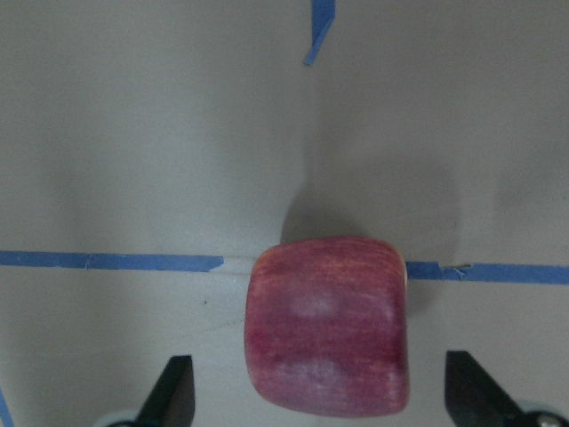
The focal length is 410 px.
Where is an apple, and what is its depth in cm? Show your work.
Pixel: (326, 329)
Edges: (245, 329), (406, 325)
Size in the image = sqrt((406 - 245)**2 + (329 - 325)**2) = 161 px
Actual size ~ 6.0 cm
Distance = focal length * actual size / size in the image = 410 * 6.0 / 161 = 15.3 cm
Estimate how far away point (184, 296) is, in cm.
23.5
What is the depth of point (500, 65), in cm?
16.8
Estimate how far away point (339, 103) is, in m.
0.184
